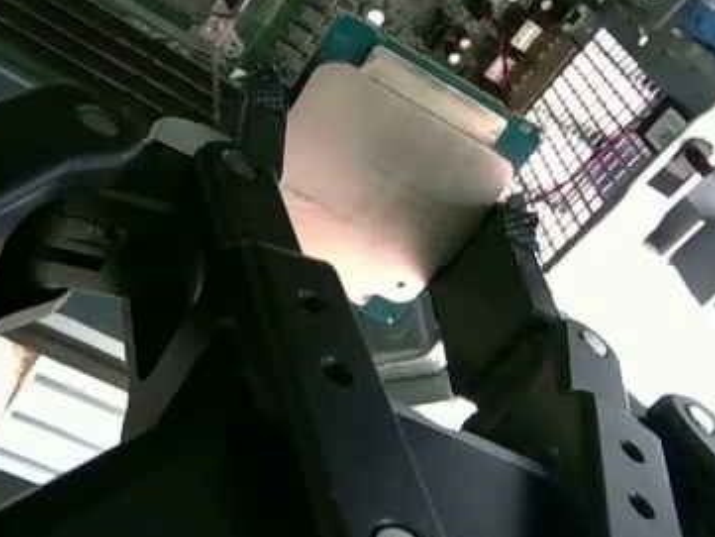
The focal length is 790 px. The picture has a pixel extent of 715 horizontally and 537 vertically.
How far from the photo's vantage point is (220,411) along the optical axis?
7.8 centimetres

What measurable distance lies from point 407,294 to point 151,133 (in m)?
0.065

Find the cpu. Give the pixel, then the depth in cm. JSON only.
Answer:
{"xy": [399, 165], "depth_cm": 14.4}

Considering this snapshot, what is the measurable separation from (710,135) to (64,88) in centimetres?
18.5

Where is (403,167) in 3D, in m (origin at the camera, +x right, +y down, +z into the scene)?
(0.008, -0.019, 0.145)

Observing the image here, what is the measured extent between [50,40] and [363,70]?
261 mm

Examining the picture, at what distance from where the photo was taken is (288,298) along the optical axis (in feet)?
0.277

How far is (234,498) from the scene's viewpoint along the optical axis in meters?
0.070

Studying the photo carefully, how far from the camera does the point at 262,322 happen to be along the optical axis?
0.266 feet

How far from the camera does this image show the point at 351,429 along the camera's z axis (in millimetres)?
73

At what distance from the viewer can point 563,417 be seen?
0.336ft

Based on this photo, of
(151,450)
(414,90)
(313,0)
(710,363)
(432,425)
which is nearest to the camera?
(151,450)

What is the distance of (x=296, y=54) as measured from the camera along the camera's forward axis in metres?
0.351

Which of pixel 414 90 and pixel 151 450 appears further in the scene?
pixel 414 90

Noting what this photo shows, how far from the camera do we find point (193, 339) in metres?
0.093

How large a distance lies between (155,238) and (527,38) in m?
0.276

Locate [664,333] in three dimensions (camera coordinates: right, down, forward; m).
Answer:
(0.190, 0.040, 0.498)
